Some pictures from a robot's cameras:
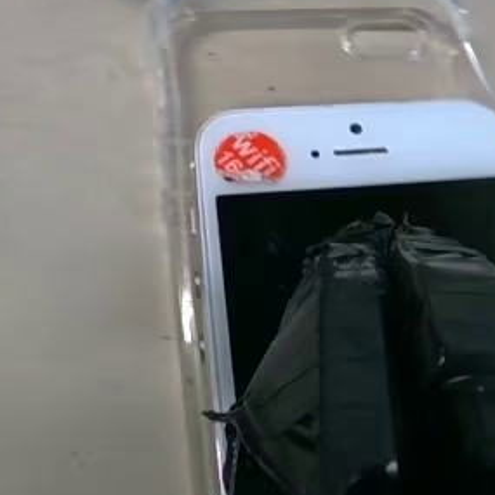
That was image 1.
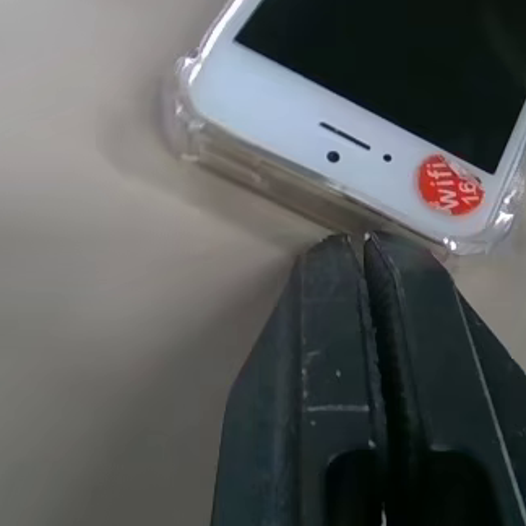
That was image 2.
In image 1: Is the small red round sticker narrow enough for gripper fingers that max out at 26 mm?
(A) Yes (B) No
(A)

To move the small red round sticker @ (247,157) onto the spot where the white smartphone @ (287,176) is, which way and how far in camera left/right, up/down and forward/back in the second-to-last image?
7 mm to the right / 3 mm down / 0 mm forward

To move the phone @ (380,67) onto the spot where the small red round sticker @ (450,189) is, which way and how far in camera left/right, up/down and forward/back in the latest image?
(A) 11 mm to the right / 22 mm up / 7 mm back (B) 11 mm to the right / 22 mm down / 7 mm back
(B)

